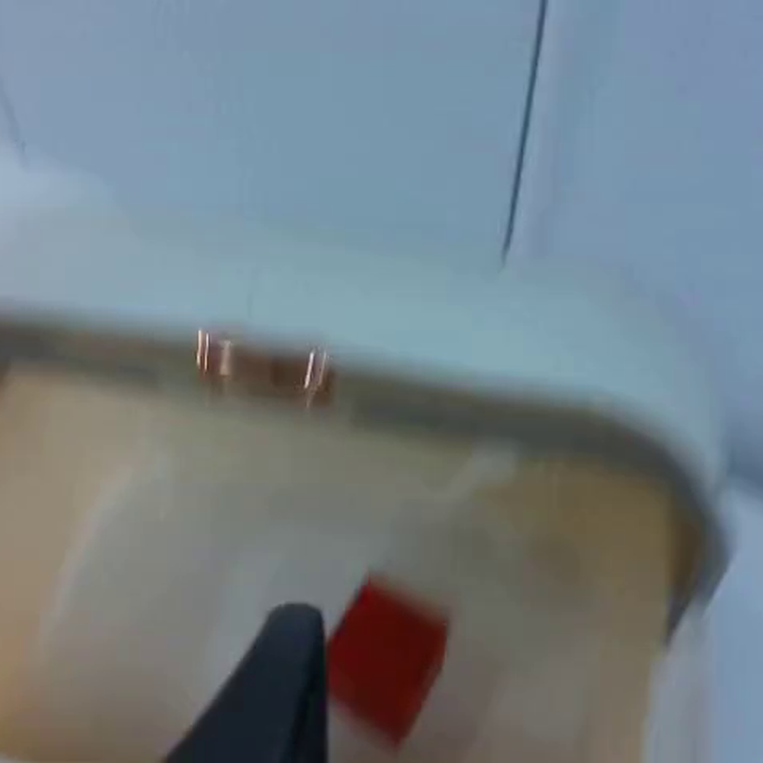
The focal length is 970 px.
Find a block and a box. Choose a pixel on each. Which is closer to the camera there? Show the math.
Block: pixel (387, 657), depth ≈ 49.7 cm
Box: pixel (307, 525), depth ≈ 57.4 cm
Depths: 49.7 < 57.4
Closer: block
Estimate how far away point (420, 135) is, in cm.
55.3
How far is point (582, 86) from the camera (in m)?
0.480
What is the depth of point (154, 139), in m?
0.668
